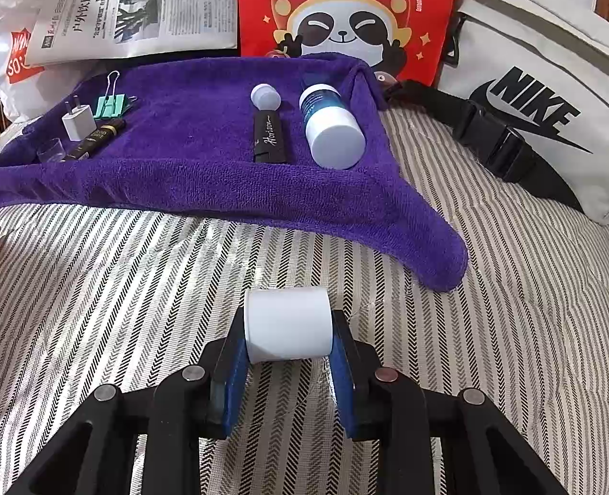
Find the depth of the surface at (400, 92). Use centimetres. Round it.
That's 27 cm.
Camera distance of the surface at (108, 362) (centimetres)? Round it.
I'd say 11 cm.
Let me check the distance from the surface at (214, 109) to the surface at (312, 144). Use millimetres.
129 mm
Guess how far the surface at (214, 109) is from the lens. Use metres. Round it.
About 0.24 m from the camera.
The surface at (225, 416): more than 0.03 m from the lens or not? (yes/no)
yes
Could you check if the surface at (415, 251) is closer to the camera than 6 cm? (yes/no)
no
